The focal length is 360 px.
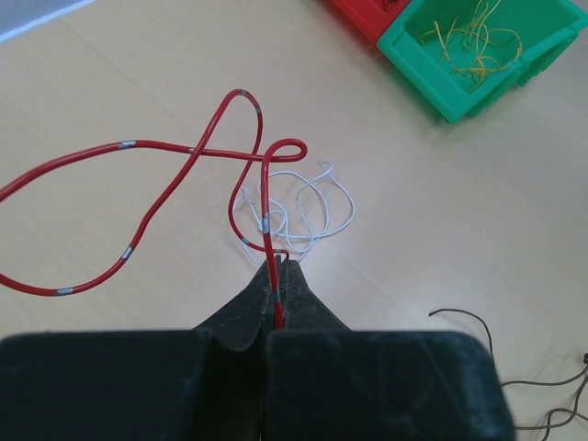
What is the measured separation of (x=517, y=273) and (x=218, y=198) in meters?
0.28

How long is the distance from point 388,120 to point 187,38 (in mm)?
227

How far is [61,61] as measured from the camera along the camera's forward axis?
1.112ft

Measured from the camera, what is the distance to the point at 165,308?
0.27 meters

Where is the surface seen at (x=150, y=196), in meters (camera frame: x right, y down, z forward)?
(-0.122, -0.025, 0.299)

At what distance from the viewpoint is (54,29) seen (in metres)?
0.35

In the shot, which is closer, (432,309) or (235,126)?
(432,309)

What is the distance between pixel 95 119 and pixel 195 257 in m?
0.16

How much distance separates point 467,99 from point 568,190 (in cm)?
15.2

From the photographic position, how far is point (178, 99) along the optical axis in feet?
1.12

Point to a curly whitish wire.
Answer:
(312, 207)

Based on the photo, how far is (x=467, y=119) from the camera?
0.39 meters

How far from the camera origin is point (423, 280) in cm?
30.7

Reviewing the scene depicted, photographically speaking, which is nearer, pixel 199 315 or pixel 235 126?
pixel 199 315

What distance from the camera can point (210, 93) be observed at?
35.1cm

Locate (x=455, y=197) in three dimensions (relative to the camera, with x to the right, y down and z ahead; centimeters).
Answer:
(15.4, -2.8, 34.7)

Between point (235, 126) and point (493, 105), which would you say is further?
point (493, 105)

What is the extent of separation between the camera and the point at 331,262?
30.1 cm
